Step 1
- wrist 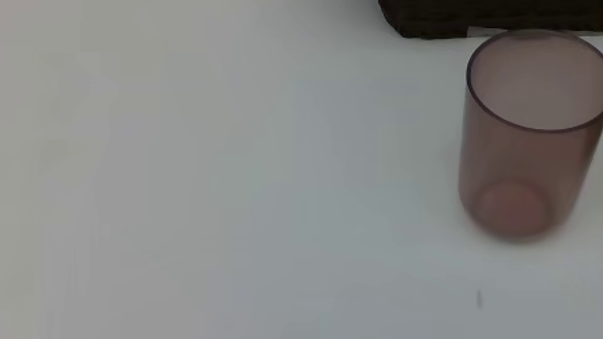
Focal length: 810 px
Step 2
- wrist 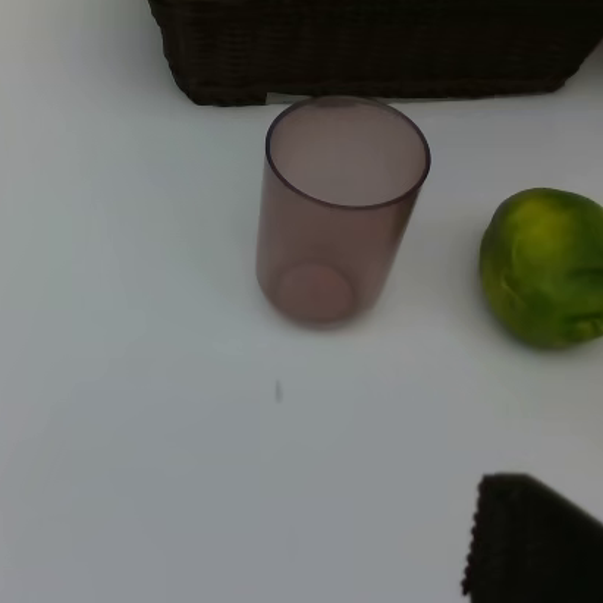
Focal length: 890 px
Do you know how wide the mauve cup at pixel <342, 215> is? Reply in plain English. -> 6.4 centimeters, roughly.
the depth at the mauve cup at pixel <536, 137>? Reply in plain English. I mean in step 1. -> Maybe 35.8 centimeters.
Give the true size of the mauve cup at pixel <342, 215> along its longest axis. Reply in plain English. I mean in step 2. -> I'd guess 10.7 centimeters.
